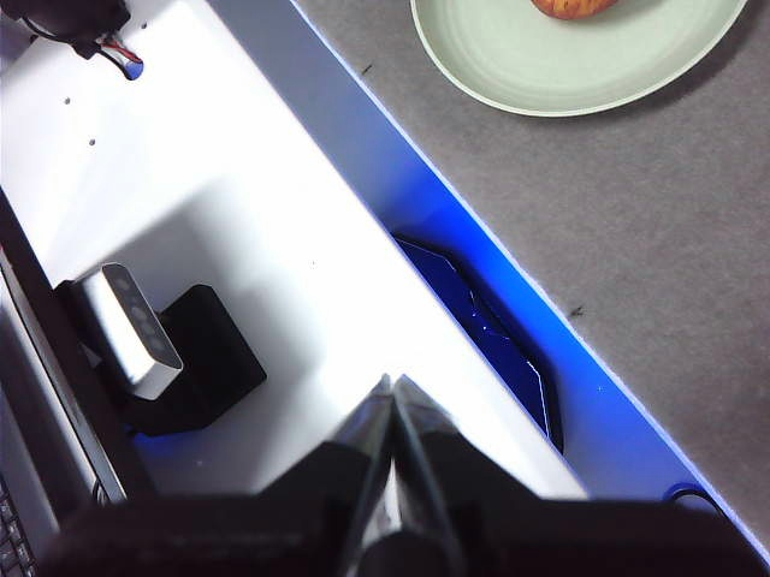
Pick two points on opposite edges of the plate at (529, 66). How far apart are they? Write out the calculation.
Actual size ≈ 15.5 cm
Opposite edges: (431, 58), (703, 58)
Size in pixels = 703 - 431 = 272 px
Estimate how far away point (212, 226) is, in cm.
39.9
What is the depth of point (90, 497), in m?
0.38
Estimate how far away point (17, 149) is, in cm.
46.8
